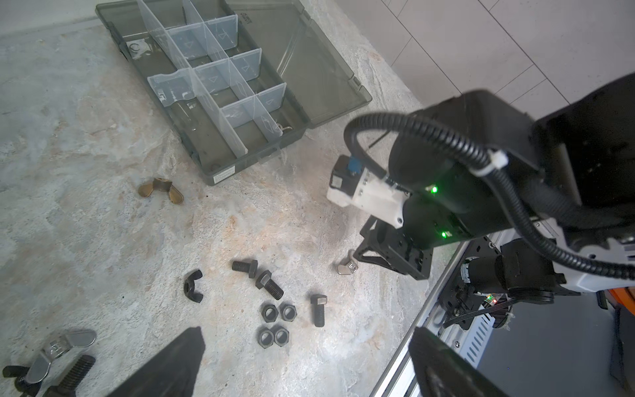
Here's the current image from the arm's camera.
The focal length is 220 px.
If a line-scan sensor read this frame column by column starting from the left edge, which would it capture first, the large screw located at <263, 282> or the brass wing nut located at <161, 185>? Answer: the brass wing nut
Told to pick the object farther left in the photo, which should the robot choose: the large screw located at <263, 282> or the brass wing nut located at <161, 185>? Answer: the brass wing nut
